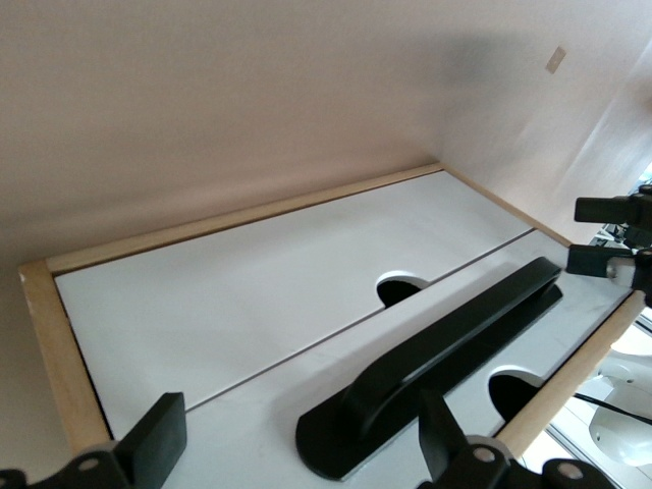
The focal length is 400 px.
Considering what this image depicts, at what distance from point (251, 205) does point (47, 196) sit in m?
0.118

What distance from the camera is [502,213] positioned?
33.2 centimetres

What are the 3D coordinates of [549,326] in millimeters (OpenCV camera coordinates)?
(131, 46, 233)

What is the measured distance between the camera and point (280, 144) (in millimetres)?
257

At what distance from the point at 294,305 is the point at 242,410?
0.212 feet

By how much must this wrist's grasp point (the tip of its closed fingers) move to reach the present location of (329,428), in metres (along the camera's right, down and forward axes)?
(0.010, 0.010, -0.006)

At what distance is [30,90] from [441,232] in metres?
0.250

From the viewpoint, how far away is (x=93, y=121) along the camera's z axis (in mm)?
180

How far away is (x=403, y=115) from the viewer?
0.319 metres

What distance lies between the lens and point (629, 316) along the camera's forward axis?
0.255m

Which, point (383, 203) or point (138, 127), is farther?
point (383, 203)

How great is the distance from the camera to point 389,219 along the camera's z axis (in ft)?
0.972

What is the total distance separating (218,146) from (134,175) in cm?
4.9

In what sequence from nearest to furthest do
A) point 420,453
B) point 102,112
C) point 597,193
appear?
point 420,453, point 102,112, point 597,193

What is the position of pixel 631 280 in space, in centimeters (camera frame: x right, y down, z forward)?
(19.9, 2.1, 25.7)

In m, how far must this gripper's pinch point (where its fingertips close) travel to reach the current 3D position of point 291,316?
0.051

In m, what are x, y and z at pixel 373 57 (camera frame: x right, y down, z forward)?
(0.030, -0.128, 0.263)

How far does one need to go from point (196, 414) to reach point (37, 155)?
5.25 inches

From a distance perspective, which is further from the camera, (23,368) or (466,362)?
(23,368)

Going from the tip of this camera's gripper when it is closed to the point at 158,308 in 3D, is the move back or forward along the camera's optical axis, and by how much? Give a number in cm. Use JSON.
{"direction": "forward", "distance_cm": 3.2}

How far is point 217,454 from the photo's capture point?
147 millimetres

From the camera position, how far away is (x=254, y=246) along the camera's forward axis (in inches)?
9.73

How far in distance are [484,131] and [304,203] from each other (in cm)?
24.0

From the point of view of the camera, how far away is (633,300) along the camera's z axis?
26.9 cm

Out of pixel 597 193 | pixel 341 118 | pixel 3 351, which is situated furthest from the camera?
pixel 597 193

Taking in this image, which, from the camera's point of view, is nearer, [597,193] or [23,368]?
[23,368]

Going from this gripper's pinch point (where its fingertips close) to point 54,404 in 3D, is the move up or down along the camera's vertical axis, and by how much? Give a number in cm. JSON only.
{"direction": "down", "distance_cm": 4.3}
